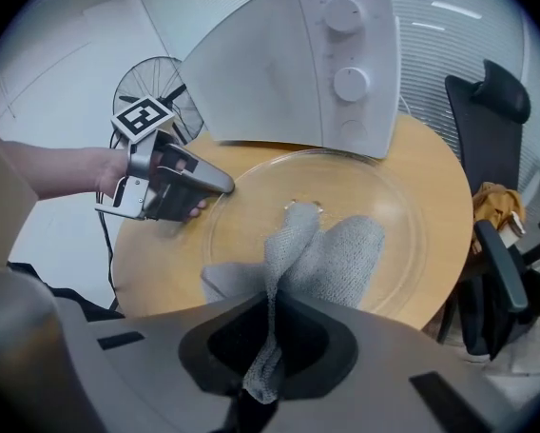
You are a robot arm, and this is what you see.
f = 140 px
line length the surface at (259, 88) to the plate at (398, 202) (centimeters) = 26
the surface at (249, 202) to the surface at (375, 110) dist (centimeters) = 20
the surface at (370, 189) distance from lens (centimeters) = 15
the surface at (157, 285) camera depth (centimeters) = 16
